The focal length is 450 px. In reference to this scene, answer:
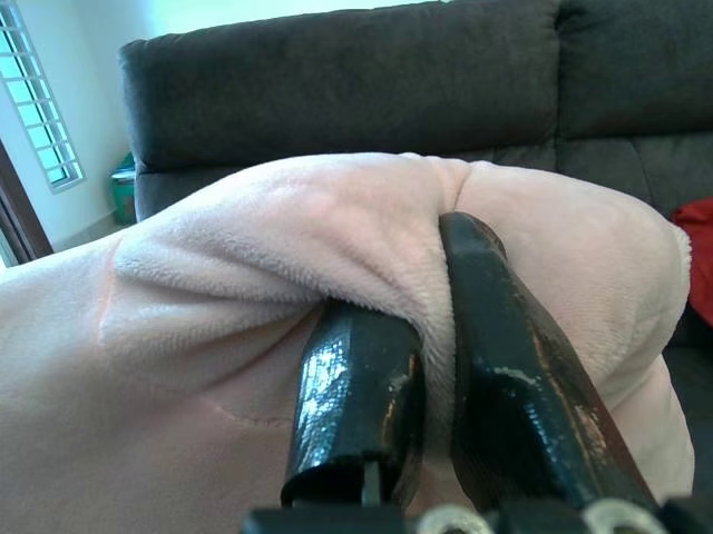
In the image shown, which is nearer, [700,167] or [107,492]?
[107,492]

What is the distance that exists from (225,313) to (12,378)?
5.6 cm

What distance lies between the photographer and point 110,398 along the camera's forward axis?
0.088 m

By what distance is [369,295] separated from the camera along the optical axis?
61 mm

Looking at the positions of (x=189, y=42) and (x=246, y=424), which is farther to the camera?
(x=189, y=42)

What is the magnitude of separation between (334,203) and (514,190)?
0.052m

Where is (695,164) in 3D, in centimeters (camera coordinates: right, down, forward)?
(48.5, -13.4, 62.8)

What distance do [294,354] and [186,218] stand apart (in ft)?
0.100

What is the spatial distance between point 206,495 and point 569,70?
0.716 metres

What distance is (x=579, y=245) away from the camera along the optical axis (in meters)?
0.085

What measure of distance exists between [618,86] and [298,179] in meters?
0.706

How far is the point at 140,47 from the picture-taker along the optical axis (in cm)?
69.9

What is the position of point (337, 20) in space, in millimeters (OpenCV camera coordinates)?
(-25, -339, 632)

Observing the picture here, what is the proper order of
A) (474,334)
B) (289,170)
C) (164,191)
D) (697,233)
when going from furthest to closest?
1. (164,191)
2. (697,233)
3. (289,170)
4. (474,334)

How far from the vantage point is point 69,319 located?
93 millimetres

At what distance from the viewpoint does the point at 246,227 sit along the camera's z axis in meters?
0.070

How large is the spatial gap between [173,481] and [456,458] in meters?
0.061

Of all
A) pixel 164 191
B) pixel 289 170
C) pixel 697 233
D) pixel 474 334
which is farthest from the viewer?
pixel 164 191

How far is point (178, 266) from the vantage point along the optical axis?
7.5 cm

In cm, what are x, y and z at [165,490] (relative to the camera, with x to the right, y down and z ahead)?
(-4.0, 4.9, 9.2)

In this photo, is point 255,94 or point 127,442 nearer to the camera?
point 127,442

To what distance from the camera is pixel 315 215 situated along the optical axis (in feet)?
0.222

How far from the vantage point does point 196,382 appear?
0.084 m
